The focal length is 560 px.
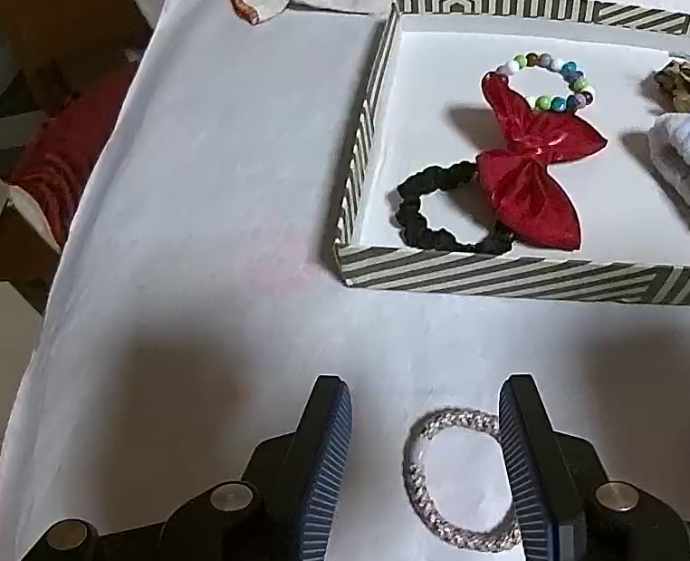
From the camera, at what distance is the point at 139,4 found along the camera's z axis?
874 mm

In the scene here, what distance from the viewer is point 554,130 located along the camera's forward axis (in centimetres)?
29.2

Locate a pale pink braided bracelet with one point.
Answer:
(459,479)

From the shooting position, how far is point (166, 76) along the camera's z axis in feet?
1.35

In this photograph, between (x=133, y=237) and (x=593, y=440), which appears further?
(x=133, y=237)

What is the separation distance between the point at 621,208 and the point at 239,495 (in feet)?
0.88

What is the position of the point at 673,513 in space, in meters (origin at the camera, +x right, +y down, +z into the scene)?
(0.047, 0.036, 0.067)

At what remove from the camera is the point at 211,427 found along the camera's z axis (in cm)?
25.2

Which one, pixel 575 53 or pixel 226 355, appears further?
pixel 575 53

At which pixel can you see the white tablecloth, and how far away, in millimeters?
(210, 202), 327 millimeters

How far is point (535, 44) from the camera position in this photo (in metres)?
0.36

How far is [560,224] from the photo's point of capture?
0.26 m

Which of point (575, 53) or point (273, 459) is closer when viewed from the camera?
point (273, 459)

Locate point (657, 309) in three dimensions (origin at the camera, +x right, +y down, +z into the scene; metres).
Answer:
(0.154, 0.016, 0.245)

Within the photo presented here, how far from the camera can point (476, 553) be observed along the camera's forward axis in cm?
20.3

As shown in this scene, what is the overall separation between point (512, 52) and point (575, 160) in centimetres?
11.2

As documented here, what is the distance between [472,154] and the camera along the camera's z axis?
0.31 metres

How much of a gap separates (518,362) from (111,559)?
0.21 m

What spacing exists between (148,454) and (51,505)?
0.215ft
